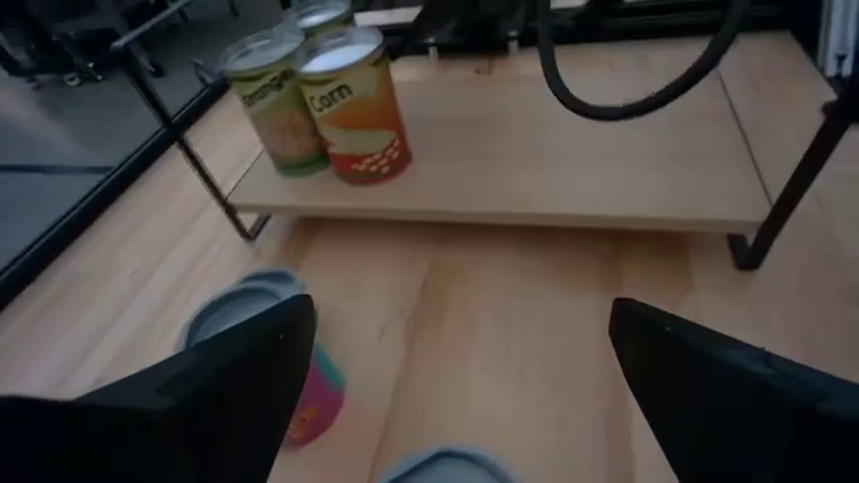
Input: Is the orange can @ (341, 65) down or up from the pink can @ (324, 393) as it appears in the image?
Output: up
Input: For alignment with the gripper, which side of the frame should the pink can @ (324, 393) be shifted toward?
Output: right
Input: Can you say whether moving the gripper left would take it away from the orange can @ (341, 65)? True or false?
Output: False
